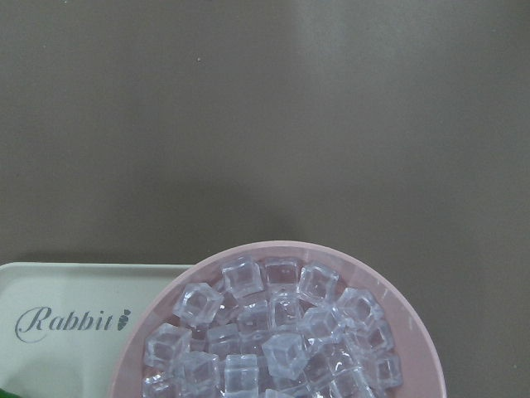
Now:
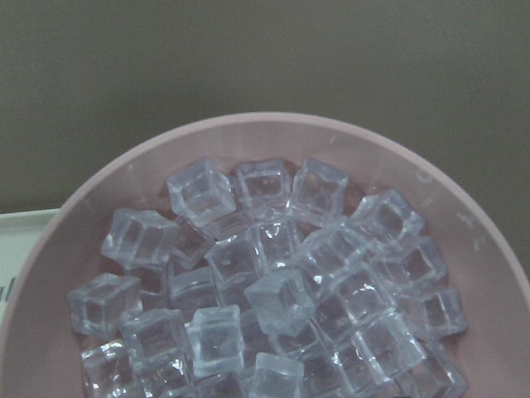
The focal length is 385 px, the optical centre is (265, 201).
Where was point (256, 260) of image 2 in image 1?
[270, 324]
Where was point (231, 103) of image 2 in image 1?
[255, 196]
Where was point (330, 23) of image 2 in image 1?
[332, 148]
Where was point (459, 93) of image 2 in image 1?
[415, 210]
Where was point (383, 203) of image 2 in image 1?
[361, 298]
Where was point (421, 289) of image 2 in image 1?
[377, 355]
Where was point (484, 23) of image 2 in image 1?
[438, 163]
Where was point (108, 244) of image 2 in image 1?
[176, 306]
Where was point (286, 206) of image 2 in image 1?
[296, 289]
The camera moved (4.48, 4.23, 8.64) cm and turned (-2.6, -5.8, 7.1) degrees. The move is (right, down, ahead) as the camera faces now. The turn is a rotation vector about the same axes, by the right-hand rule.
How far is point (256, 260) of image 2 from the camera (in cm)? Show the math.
Match in image 1: (270, 324)
Lens distortion: small
Without the rotation = (270, 324) rotated by (2.6, 5.8, -7.1) degrees = (323, 302)
Disparity in x = 323 - 256 = 67 px
Pixels from centre = 323 - 265 = 58 px
Depth = (focal length * move right - pixels from centre * move ahead) / disparity = (385 * 4.48 - 58 * 8.64) / 67 = (1724.8 - 501.12) / 67 = 1223.68 / 67 = 18.3 cm
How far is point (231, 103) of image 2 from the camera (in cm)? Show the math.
Match in image 1: (255, 196)
Lens distortion: small
Without the rotation = (255, 196) rotated by (2.6, 5.8, -7.1) degrees = (292, 177)
Disparity in y = 177 - 103 = 74 px
Pixels from centre = 177 - 201 = -24 px
Depth = (focal length * move down - pixels from centre * move ahead) / disparity = (385 * 4.23 - (-24) * 8.64) / 74 = (1628.55 - (-207.36)) / 74 = 1835.91 / 74 = 24.8 cm
